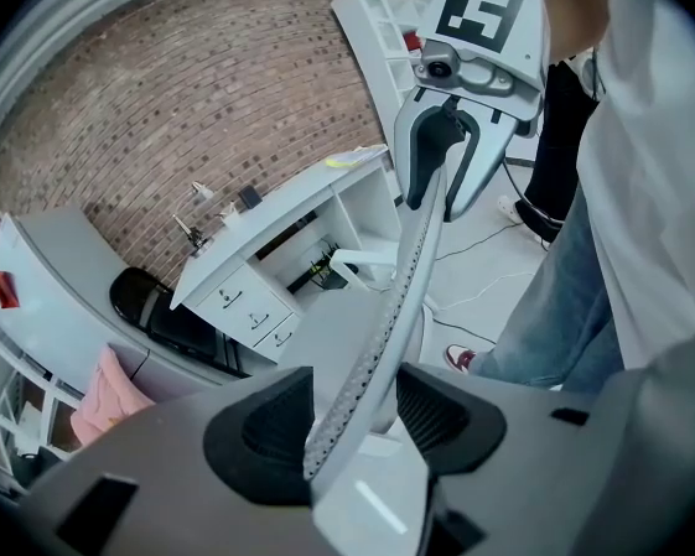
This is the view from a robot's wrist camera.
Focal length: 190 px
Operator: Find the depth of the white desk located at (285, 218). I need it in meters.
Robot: 0.720 m
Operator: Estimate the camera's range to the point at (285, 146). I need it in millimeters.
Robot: 1049 mm
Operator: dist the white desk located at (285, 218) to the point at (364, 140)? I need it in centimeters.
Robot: 116.3 cm
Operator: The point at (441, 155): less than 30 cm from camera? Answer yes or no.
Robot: yes
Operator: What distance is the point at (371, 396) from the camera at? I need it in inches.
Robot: 3.1 in
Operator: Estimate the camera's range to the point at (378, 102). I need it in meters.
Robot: 1.118 m
